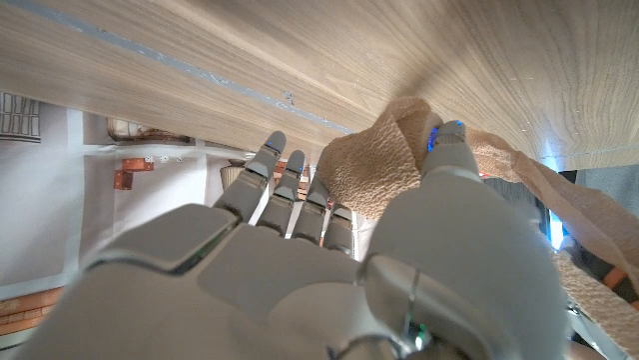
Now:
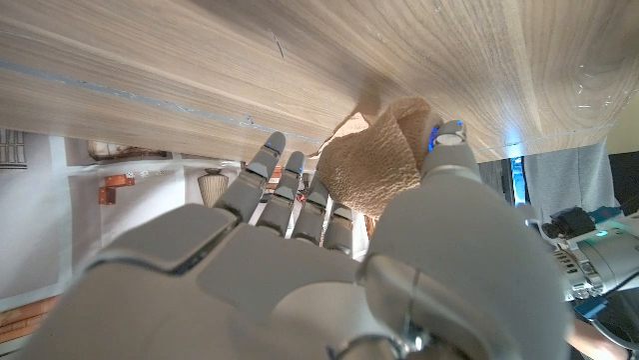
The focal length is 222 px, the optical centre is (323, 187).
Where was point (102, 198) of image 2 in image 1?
[117, 182]
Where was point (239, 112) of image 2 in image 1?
[279, 88]
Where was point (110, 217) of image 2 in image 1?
[124, 204]
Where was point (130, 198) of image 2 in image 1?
[147, 184]
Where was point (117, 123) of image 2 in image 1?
[140, 96]
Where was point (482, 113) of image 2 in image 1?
[573, 106]
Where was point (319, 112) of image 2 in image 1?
[374, 93]
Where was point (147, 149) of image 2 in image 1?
[169, 133]
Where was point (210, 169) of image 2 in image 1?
[233, 160]
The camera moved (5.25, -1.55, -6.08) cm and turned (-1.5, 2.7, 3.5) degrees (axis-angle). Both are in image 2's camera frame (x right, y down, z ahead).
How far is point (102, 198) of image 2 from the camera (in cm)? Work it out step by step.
In image 1: (117, 182)
Lens distortion: small
Corrected for the turn = (117, 182) rotated by (1.5, -2.7, -3.5) degrees = (96, 189)
Shift in y = 189 - 198 = -9 px, too small to triangulate
Estimated depth ≈ 44.7 cm
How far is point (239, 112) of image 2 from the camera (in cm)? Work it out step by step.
In image 1: (279, 88)
Lens distortion: small, but non-square pixels can throw off triangulation
Estimated depth ≈ 34.4 cm
